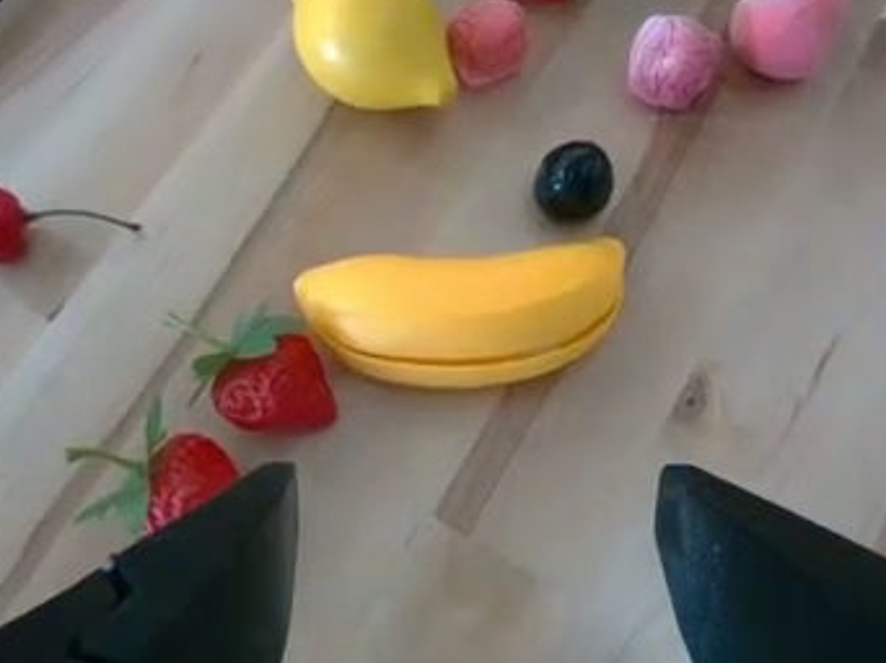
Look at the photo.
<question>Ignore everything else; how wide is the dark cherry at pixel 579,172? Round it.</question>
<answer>0.02 meters</answer>
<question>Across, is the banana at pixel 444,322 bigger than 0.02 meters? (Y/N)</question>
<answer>Y</answer>
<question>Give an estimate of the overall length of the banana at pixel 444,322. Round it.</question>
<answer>0.09 meters</answer>
